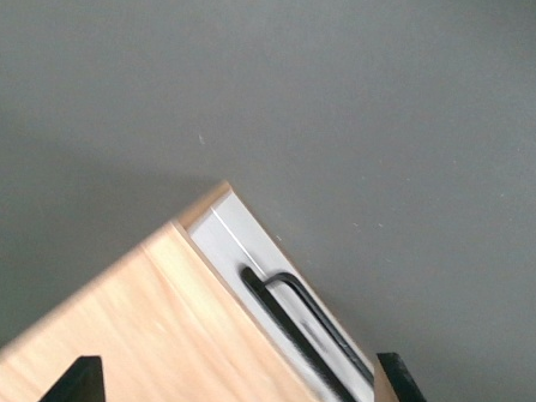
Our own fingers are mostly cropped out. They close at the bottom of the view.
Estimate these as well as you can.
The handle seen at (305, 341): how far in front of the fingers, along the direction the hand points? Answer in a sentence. Ignoring sideways offset, the handle seen at (305, 341) is ahead of the fingertips along the gripper's axis by 9.1in.
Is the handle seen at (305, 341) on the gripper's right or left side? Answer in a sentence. In the photo, the handle seen at (305, 341) is found to the right of the gripper.
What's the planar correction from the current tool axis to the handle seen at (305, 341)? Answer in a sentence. In the gripper's frame, pointing the fingers straight at the handle seen at (305, 341) calls for a shift of 1.6in right and 2.8in down.
